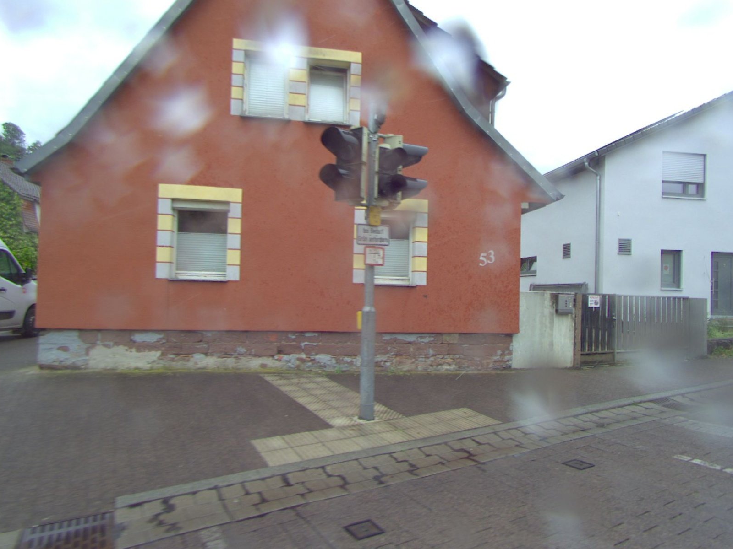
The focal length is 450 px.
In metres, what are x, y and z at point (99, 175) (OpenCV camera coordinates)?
(-3.97, -1.42, 6.64)

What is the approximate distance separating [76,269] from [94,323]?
81 centimetres

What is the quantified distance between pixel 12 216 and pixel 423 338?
32.3 m

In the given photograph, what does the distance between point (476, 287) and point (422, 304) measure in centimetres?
100

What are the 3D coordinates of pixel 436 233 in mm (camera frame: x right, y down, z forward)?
(1184, -663, 7640)

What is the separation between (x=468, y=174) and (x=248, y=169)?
3669 millimetres

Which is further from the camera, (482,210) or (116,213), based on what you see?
(482,210)

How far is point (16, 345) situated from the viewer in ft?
29.5

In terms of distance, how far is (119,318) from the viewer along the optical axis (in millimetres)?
6694

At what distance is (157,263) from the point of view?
6.82 meters

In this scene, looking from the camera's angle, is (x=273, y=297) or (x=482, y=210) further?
(x=482, y=210)

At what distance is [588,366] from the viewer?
8446mm

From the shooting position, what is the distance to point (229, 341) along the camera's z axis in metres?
7.05

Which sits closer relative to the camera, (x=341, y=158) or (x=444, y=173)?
(x=341, y=158)

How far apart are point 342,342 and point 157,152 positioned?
4.03 m

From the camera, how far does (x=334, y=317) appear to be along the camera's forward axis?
7.29 meters

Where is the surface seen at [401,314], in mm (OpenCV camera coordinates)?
(582, 644, 7501)

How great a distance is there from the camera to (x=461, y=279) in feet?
25.3

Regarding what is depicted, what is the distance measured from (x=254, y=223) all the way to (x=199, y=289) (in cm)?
131

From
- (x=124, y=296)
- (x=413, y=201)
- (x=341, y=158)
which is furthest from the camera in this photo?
(x=413, y=201)

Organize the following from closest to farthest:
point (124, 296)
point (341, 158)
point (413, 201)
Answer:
point (341, 158), point (124, 296), point (413, 201)

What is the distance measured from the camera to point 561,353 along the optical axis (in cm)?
820

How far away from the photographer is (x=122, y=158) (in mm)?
6716
